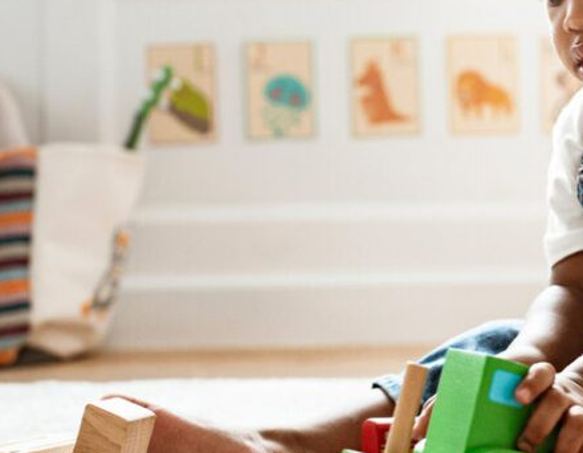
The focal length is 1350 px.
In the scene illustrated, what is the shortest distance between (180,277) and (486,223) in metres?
0.45

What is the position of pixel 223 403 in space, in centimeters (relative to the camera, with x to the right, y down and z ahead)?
(-6, 17, 131)

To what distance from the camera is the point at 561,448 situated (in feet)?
2.07

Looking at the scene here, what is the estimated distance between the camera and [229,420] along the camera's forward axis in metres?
1.20

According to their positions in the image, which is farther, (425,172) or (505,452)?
(425,172)

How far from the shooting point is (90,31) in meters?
2.00

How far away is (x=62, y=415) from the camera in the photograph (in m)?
1.24

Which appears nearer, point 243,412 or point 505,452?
point 505,452

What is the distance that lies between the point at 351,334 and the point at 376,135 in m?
0.29

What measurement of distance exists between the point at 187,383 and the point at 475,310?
605 mm

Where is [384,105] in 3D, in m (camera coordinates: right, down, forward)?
(0.14, -0.18, 1.97)

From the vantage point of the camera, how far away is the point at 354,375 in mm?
1554

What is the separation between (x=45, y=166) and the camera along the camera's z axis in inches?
72.3

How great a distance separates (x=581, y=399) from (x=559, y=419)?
0.10 ft

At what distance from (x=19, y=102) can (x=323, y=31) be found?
1.49 ft

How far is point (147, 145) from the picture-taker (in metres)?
1.99

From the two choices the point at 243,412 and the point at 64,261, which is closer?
the point at 243,412

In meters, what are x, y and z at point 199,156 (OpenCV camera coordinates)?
(-0.13, -0.10, 1.99)

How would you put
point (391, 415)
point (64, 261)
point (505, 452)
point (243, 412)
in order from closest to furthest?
1. point (505, 452)
2. point (391, 415)
3. point (243, 412)
4. point (64, 261)

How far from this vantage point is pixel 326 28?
198cm

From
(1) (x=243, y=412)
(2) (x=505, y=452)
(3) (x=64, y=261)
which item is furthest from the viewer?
(3) (x=64, y=261)

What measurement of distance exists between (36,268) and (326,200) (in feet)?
1.40

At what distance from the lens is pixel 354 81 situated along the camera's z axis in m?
1.98
